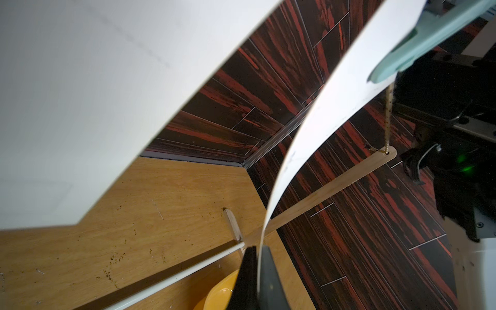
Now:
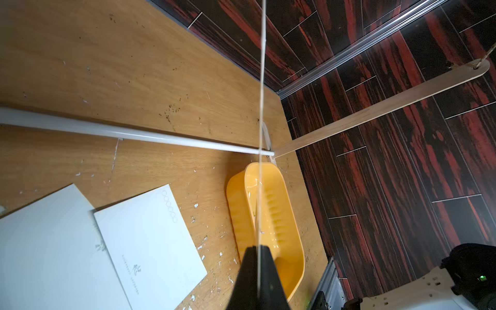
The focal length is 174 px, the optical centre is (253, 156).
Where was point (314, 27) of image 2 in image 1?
[257, 116]
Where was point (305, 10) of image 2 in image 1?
[245, 109]
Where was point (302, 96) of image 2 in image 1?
[266, 162]
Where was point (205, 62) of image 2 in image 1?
[157, 178]
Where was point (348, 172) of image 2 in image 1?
[326, 231]
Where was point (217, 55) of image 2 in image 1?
[171, 163]
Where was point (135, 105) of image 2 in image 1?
[63, 286]
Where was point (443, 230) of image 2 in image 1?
[430, 278]
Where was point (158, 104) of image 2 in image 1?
[96, 264]
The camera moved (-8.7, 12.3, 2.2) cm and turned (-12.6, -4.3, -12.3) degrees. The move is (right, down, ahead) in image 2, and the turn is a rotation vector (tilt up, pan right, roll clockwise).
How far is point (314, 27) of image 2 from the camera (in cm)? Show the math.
Match in image 1: (257, 116)
Lens distortion: small, but non-square pixels can throw off triangulation
Depth by eye ~ 53.5 cm
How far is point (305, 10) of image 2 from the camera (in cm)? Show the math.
Match in image 1: (245, 109)
Lens distortion: small, but non-square pixels can throw off triangulation
Depth by eye ~ 47.3 cm
